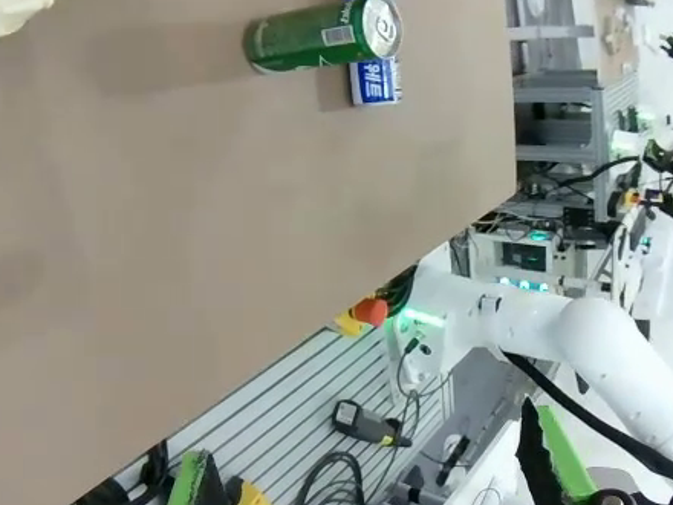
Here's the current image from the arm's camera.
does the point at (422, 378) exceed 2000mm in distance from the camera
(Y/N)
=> N
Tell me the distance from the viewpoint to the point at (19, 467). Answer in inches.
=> 13.1
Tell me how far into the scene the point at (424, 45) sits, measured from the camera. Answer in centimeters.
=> 67.6
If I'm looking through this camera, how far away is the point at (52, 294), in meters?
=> 0.351
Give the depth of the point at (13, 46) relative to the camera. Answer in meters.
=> 0.306
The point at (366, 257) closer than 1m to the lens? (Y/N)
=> Y
